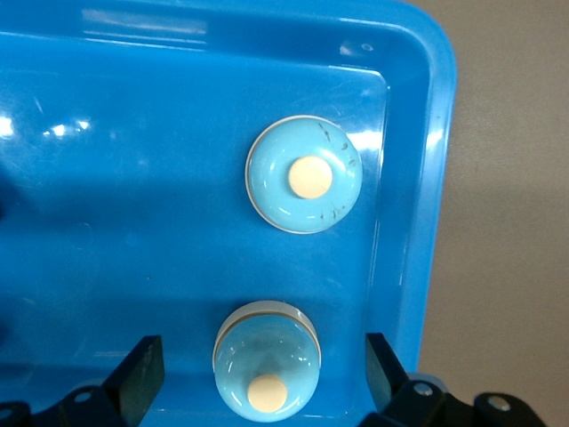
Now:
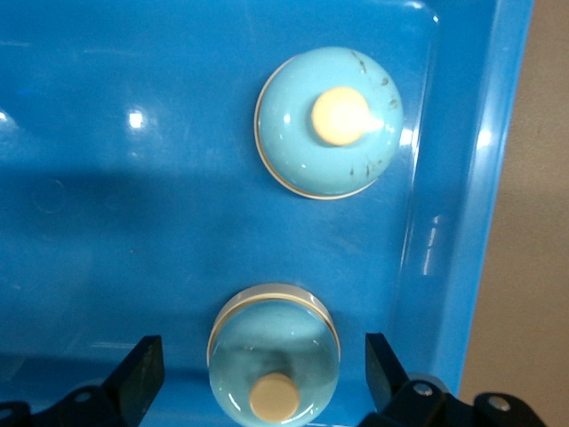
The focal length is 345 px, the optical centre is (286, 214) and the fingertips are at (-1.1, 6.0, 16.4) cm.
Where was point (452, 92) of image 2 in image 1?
[401, 146]
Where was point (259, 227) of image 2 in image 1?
[251, 254]
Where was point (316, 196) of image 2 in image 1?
[296, 231]
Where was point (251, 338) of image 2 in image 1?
[247, 346]
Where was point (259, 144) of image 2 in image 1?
[249, 192]
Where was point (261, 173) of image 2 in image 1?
[253, 212]
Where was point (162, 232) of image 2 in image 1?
[172, 261]
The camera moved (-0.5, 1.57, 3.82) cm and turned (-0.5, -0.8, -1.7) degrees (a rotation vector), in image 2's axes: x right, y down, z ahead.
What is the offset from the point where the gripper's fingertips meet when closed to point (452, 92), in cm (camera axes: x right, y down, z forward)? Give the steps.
In image 1: (401, 146)
Lens distortion: small
With the camera's turn undone = (401, 146) rotated by (0.5, 0.8, 1.7) degrees = (409, 146)
Disparity in y = 146 - 92 = 54 px
Pixels from centre = 146 - 214 = -68 px
Depth = (focal length * move down - pixels from centre * move ahead) / disparity = (345 * 1.57 - (-68) * 3.82) / 54 = (541.65 - (-259.76)) / 54 = 801.41 / 54 = 14.8 cm
Right of the camera = (x - centre x) * depth / focal length = (452 - 286) * 14.8 / 345 = 7.1 cm
Down from the camera = (y - centre y) * depth / focal length = (92 - 214) * 14.8 / 345 = -5.2 cm
From the fingertips = (right, down, depth) - fingertips = (7.1, -5.2, 14.8) - (-1.1, 6.0, 16.4) = (8.2, -11.2, -1.6) cm
Between the fingers? no
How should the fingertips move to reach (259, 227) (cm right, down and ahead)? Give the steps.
In image 1: (251, 254)
Lens distortion: small
With the camera's turn undone = (251, 254) rotated by (0.5, 0.8, 1.7) degrees = (255, 250)
Disparity in y = 250 - 227 = 23 px
Pixels from centre = 250 - 214 = 36 px
Depth = (focal length * move down - pixels from centre * move ahead) / disparity = (345 * 1.57 - 36 * 3.82) / 23 = (541.65 - 137.52) / 23 = 404.13 / 23 = 17.6 cm
Right of the camera = (x - centre x) * depth / focal length = (259 - 286) * 17.6 / 345 = -1.4 cm
Down from the camera = (y - centre y) * depth / focal length = (227 - 214) * 17.6 / 345 = 0.7 cm
From the fingertips = (right, down, depth) - fingertips = (-1.4, 0.7, 17.6) - (-1.1, 6.0, 16.4) = (-0.3, -5.3, 1.2) cm
Between the fingers? no
